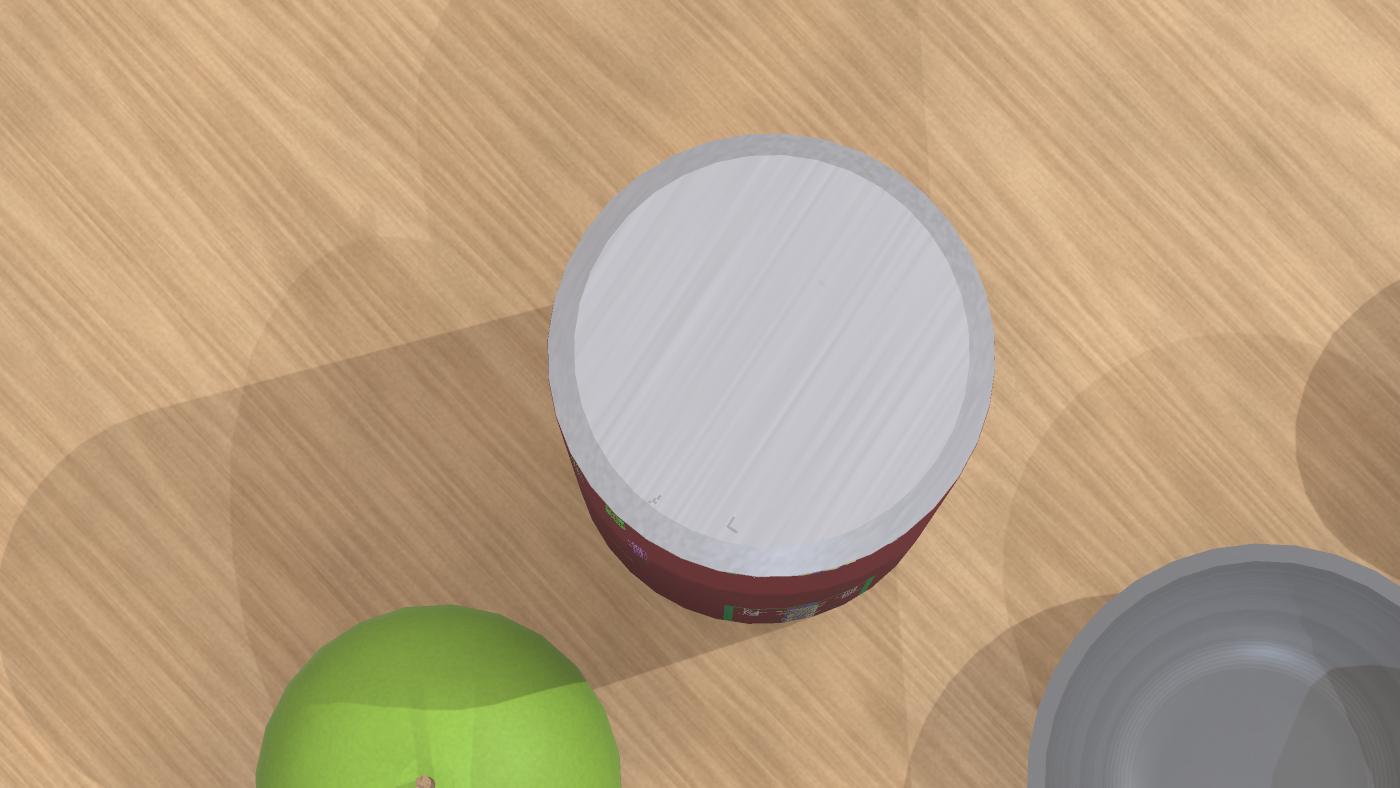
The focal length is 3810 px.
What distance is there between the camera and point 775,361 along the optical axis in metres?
0.557

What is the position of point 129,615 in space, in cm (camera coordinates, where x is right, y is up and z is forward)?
(-10.1, -3.9, 67.5)

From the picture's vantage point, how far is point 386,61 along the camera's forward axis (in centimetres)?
68.7

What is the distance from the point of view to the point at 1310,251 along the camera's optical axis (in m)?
0.683

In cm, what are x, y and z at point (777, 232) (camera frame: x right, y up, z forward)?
(1.1, 2.4, 55.9)

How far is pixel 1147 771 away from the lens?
26.28 inches

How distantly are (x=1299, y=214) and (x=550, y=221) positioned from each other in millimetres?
134

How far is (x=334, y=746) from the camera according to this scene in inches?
24.38

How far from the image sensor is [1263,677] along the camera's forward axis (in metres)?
0.669

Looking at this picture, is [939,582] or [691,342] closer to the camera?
[691,342]

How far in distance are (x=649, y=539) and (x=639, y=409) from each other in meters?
0.019

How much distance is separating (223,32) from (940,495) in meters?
0.194

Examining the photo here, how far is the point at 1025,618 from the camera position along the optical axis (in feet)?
2.214

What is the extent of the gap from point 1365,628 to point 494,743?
0.155 metres

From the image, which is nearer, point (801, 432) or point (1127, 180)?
point (801, 432)

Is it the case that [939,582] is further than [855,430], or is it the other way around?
[939,582]

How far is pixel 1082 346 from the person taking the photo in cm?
68.1

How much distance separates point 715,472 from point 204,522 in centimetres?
15.2

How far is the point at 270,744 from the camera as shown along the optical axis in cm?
63.2

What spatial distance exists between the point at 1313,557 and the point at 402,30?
18.8cm

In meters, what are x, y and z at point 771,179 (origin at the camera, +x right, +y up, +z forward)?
(0.011, 0.032, 0.560)
